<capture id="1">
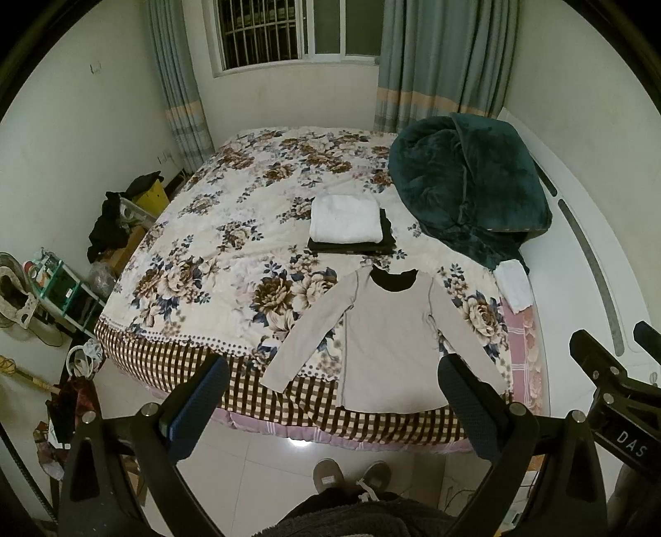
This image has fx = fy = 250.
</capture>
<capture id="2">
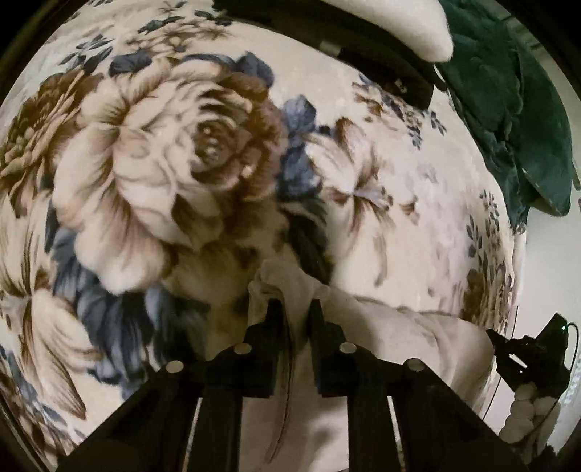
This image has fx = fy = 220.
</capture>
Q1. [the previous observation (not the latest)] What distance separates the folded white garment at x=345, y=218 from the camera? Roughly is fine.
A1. The depth is 82 cm.

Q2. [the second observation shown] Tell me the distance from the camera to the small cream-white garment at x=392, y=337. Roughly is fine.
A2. Looks like 14 cm.

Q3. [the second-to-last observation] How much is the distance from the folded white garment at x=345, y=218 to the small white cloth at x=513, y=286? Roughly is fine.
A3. It's about 70 cm.

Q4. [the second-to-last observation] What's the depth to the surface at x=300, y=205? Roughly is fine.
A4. 105 cm, roughly.

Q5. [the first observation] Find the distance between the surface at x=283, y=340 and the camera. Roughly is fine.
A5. Estimated at 73 cm.

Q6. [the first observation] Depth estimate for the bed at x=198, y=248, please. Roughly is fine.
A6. The depth is 93 cm.

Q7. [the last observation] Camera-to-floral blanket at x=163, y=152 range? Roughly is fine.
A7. I'd say 11 cm.

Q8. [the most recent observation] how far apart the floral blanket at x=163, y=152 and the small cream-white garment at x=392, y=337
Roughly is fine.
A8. Estimated: 20 cm.

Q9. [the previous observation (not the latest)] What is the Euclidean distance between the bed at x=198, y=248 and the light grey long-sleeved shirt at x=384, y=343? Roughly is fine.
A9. About 79 cm apart.

